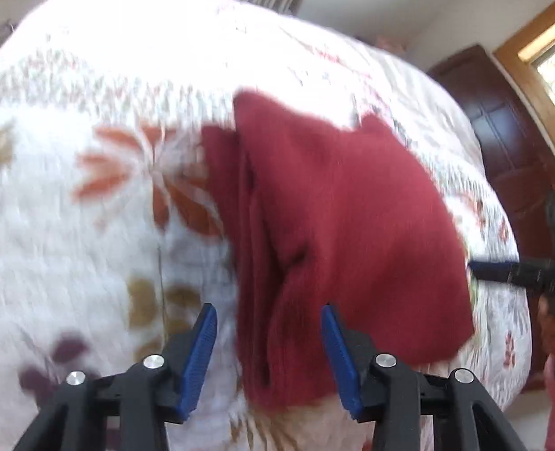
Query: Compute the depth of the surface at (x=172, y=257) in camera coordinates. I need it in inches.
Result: about 7.4 in
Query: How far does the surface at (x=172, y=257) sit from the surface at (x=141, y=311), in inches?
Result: about 1.8 in
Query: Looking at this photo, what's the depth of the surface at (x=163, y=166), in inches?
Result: about 8.2 in
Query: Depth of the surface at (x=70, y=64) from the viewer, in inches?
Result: about 10.0 in
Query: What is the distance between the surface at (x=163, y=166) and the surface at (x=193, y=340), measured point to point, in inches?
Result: about 6.4 in
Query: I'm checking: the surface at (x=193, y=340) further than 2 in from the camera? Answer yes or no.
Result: yes
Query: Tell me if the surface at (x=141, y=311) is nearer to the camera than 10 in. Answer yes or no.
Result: yes
